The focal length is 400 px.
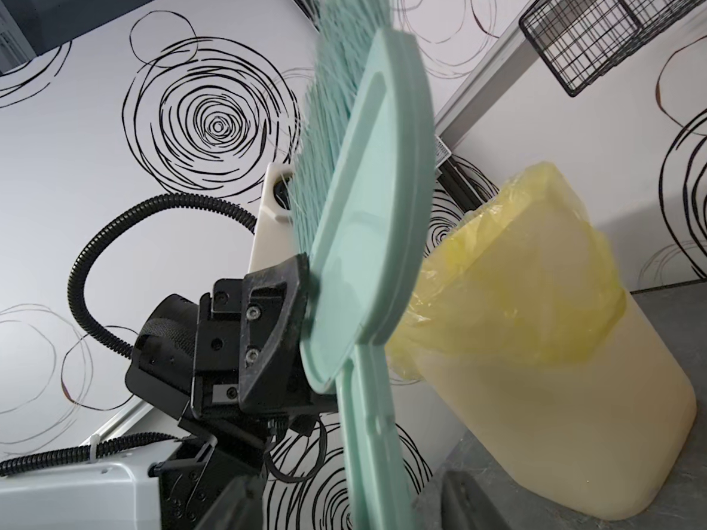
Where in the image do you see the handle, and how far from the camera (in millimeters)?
(379, 434), 90 millimeters

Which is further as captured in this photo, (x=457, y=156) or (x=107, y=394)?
(x=457, y=156)

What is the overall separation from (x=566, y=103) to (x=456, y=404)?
45.8 centimetres

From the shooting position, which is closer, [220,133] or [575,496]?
[575,496]

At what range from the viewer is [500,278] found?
0.342 metres

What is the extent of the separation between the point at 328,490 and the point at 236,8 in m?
0.857

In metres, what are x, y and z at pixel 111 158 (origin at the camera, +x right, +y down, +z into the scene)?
(-0.411, -0.170, 0.675)

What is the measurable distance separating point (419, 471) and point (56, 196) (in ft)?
2.451

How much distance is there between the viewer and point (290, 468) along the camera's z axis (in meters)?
0.665

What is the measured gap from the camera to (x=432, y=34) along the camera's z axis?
695 millimetres

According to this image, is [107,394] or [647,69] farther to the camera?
[107,394]

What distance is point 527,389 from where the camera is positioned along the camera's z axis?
0.356 m

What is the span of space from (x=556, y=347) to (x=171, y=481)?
12.25 inches

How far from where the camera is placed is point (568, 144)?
2.128 feet

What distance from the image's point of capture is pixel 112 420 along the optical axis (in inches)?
21.22

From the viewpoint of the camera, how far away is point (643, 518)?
362mm

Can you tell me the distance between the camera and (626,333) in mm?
375

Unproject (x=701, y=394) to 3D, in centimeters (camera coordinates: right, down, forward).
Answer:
(36.1, 12.5, 42.1)
